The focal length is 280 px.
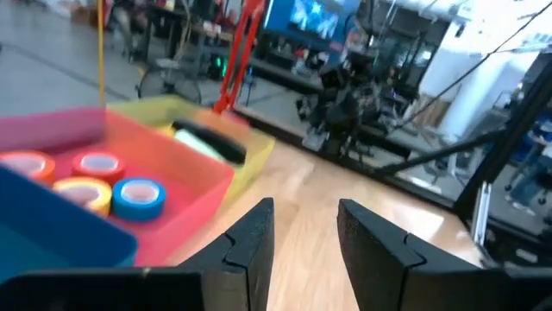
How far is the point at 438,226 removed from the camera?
2.001ft

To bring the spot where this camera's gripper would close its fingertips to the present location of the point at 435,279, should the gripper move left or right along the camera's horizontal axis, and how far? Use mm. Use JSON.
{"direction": "right", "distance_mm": 18}

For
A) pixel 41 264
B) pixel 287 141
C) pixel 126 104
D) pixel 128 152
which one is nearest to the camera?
pixel 41 264

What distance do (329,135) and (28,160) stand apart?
62.2 centimetres

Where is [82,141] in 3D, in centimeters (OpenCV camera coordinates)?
(-30.5, -2.7, 43.1)

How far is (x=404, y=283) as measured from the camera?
60 millimetres

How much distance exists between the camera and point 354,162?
29.68 inches

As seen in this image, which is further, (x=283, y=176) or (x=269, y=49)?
(x=269, y=49)

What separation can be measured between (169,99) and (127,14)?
4.349 meters

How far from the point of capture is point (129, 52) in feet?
13.664

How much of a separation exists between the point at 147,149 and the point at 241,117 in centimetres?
41.5

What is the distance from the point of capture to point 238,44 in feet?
2.082

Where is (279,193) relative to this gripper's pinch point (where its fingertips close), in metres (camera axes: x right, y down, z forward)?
(-0.007, 0.045, 0.407)

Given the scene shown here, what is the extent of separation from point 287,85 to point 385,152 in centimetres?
44.6

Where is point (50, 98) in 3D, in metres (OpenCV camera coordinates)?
(-2.105, -0.561, 2.556)

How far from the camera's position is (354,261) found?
8.9cm

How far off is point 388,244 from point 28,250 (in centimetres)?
33.0

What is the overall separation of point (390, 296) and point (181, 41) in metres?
4.485

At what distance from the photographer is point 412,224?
579mm

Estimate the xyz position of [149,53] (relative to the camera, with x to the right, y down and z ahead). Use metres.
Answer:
(-1.899, -1.547, 4.103)

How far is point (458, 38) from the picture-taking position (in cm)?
395.2

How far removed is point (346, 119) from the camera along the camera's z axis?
57.6 centimetres

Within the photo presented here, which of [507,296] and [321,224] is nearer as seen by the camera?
[507,296]

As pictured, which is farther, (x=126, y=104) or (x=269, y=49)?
(x=269, y=49)

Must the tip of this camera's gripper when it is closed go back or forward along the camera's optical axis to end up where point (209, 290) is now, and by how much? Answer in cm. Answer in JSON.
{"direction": "back", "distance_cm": 7.1}

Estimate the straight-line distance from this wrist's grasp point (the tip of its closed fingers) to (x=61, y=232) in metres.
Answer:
0.257

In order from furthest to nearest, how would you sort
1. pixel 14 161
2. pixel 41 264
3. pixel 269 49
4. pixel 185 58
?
pixel 185 58, pixel 269 49, pixel 14 161, pixel 41 264
